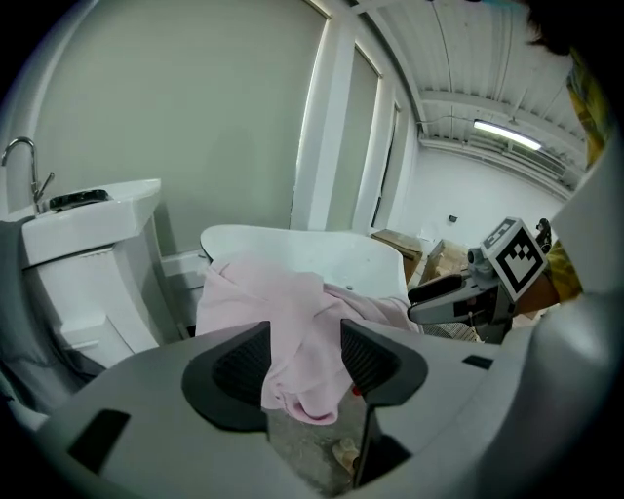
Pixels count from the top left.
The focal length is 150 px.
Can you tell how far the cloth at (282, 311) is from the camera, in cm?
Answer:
around 16.3 centimeters
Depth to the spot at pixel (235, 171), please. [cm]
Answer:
around 69.2 centimeters
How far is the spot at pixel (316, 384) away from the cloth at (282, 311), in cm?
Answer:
around 9.6 centimeters
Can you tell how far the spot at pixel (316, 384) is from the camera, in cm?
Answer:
around 13.3 centimeters
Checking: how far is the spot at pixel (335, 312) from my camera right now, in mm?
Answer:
around 183 millimeters
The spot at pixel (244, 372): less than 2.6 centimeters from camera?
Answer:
no
